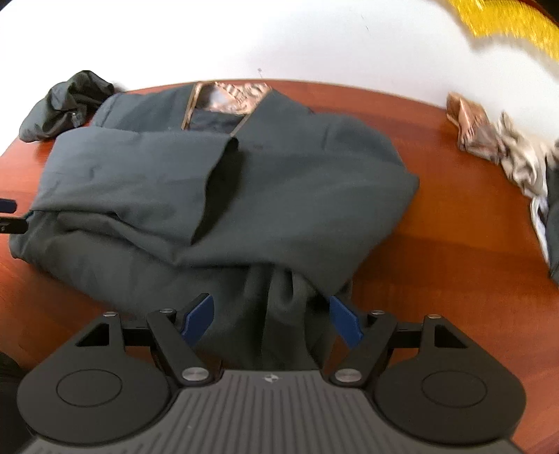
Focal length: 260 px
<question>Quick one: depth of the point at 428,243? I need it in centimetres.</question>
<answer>27.0 centimetres.</answer>
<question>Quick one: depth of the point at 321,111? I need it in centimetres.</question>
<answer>40.7 centimetres.</answer>
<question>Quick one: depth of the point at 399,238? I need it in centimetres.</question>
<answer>27.5 centimetres.</answer>
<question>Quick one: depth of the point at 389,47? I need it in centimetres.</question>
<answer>35.2 centimetres.</answer>
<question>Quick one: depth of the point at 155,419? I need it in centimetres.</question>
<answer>3.9 centimetres.</answer>
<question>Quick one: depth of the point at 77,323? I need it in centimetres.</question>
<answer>23.0 centimetres.</answer>
